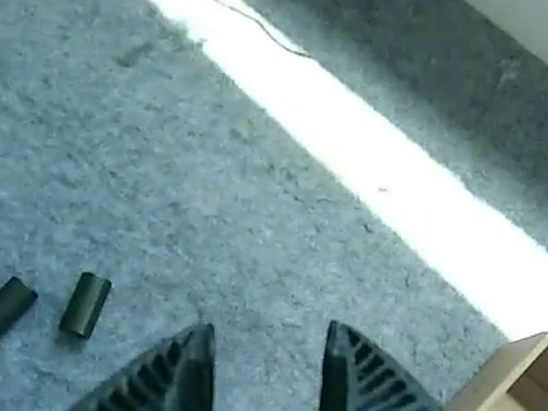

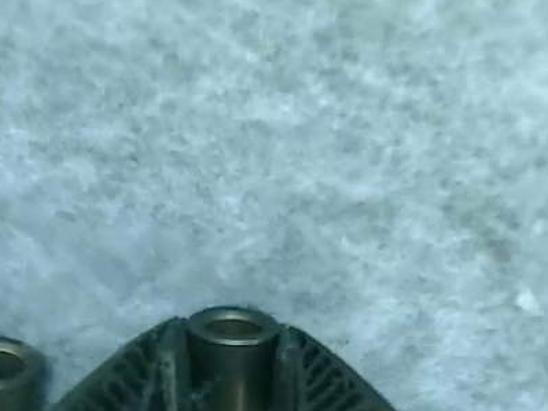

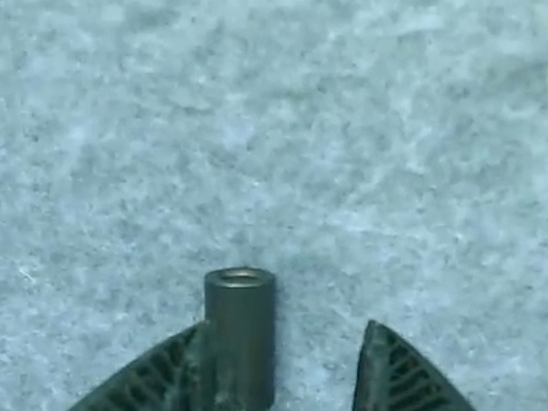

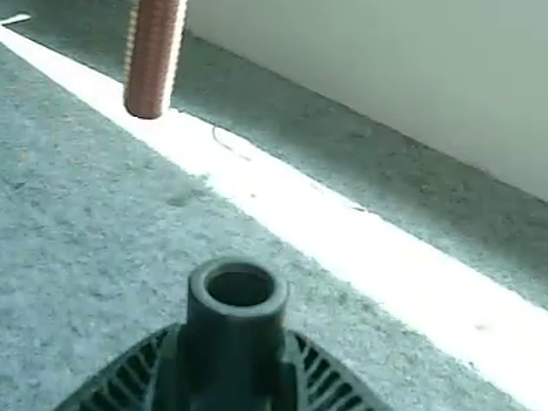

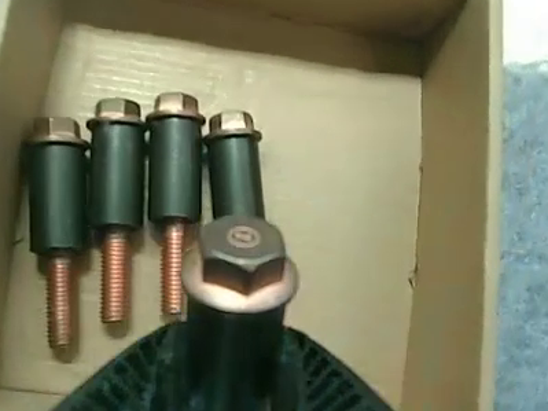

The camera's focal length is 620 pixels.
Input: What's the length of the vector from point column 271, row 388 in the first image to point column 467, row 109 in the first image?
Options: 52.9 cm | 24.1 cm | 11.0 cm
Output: 24.1 cm
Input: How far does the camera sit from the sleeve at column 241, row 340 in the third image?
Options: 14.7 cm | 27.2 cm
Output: 14.7 cm
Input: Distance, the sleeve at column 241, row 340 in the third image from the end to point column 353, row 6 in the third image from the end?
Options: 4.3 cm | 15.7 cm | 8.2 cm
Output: 8.2 cm
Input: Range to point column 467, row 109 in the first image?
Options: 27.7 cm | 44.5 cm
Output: 44.5 cm
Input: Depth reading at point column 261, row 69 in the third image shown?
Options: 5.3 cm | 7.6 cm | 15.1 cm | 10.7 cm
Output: 15.1 cm
